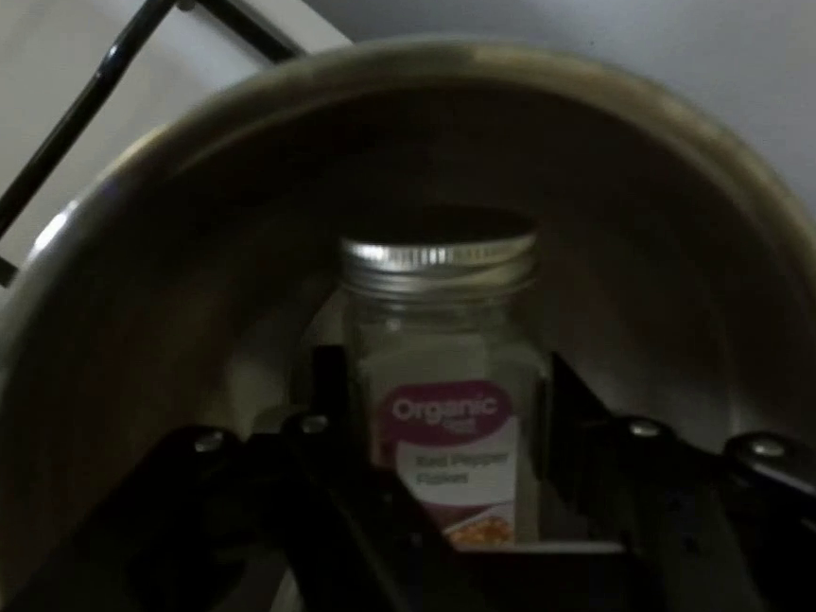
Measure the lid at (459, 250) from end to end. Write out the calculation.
Real size ≈ 3.7 cm
Opposite edges: (342, 250), (534, 250)
Size in pixels = 534 - 342 = 192 px
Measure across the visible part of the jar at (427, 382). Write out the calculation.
Real size ≈ 4.0 cm
Opposite edges: (356, 390), (548, 369)
Size in pixels = √((548 - 356)² + (390 - 369)²) = 193 px
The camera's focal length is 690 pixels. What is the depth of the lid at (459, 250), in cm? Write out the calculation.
Depth = focal length × real size / size in pixels = 690 × 3.7 / 192 = 13.3 cm
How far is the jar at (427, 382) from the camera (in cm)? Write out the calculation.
Depth = focal length × real size / size in pixels = 690 × 4.0 / 193 = 14.3 cm
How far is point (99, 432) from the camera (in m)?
0.143
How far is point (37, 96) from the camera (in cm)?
23.8
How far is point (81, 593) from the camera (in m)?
0.085
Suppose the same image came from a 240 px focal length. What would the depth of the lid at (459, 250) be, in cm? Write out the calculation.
Depth = focal length × real size / size in pixels = 240 × 3.7 / 192 = 4.6 cm
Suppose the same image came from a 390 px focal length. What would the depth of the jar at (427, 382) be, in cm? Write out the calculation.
Depth = focal length × real size / size in pixels = 390 × 4.0 / 193 = 8.1 cm
